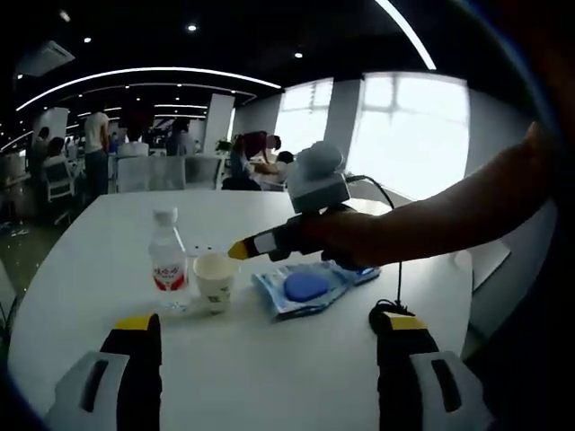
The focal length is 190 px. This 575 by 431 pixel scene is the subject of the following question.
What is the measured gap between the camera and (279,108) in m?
3.878

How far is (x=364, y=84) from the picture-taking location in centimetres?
207.7

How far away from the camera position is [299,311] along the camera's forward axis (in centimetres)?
30.9

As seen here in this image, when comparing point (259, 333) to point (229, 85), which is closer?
point (259, 333)

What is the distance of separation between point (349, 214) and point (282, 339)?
0.204 meters

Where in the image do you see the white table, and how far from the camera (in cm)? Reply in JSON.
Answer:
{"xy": [252, 377], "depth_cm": 18.7}

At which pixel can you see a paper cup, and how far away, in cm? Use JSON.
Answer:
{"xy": [214, 280], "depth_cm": 25.5}

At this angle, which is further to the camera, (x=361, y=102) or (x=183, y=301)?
(x=361, y=102)

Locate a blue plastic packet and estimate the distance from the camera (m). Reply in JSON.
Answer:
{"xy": [305, 288], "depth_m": 0.347}

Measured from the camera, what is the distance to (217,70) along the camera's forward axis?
2998mm

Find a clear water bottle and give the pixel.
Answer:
(167, 259)

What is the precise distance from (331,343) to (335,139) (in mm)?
3102

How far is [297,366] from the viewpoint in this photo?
8.25 inches

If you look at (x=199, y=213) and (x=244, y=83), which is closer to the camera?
(x=199, y=213)

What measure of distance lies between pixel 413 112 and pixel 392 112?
33.7 cm

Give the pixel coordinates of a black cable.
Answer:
[388,310]

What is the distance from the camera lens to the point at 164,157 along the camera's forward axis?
3.129 ft

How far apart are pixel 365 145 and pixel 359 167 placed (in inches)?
13.48

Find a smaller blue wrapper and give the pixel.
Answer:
[364,268]

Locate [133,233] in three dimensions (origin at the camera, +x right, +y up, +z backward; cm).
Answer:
(-42.0, -1.8, -43.5)

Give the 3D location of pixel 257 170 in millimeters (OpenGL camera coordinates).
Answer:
(-273, 726, -2363)

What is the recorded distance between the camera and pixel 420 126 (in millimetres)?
1557

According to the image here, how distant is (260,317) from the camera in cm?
28.6
